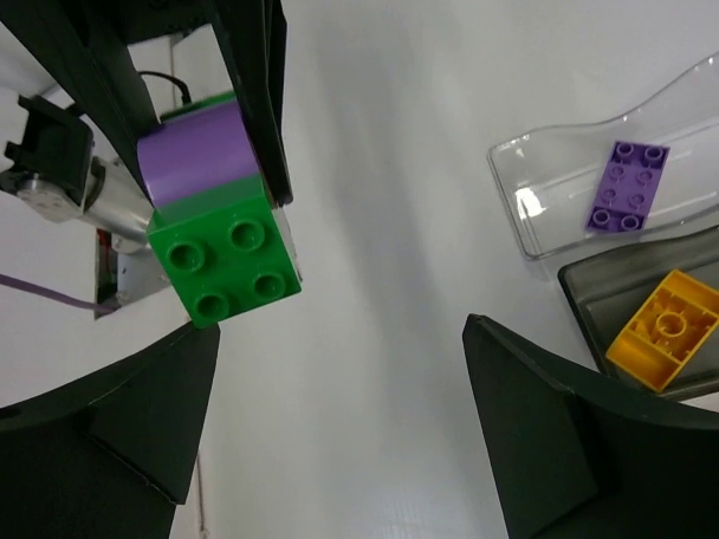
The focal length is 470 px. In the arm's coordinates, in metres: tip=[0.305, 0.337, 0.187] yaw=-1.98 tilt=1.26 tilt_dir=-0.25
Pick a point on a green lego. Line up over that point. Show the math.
Green lego: at (215, 240)
Going straight down, the gripper lands at: (471, 386)
Error right in the image: about -0.013 m
Error up in the image: about 0.015 m
Image right, in the arm's axes = (cos(yaw), sin(yaw)) = (cos(-1.98), sin(-1.98)) = (-0.398, -0.917)
Image up, in the arm's axes = (-sin(yaw), cos(yaw)) = (0.917, -0.398)
Move = error right * image right + error up * image up = -0.013 * (-0.398, -0.917) + 0.015 * (0.917, -0.398) = (0.019, 0.006) m
New position = tip + move = (0.305, 0.337) + (0.019, 0.006) = (0.324, 0.343) m
Length of the move = sqrt(0.019^2 + 0.006^2) = 0.01992 m
Lined up already (within 0.02 m)? 0.01992 < 0.02, so yes
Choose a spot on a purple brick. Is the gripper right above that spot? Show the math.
Purple brick: at (626, 195)
Going straight down, the gripper lands at: (471, 386)
Error right in the image: about 0.112 m
Error up in the image: about 0.108 m
Image right, in the arm's axes = (cos(yaw), sin(yaw)) = (cos(-1.98), sin(-1.98)) = (-0.398, -0.917)
Image up, in the arm's axes = (-sin(yaw), cos(yaw)) = (0.917, -0.398)
Move = error right * image right + error up * image up = 0.112 * (-0.398, -0.917) + 0.108 * (0.917, -0.398) = (0.054, -0.146) m
New position = tip + move = (0.305, 0.337) + (0.054, -0.146) = (0.359, 0.191) m
Length of the move = sqrt(0.054^2 + (-0.146)^2) = 0.156 m
Lined up (within 0.02 m)? 0.156 >= 0.02, so no
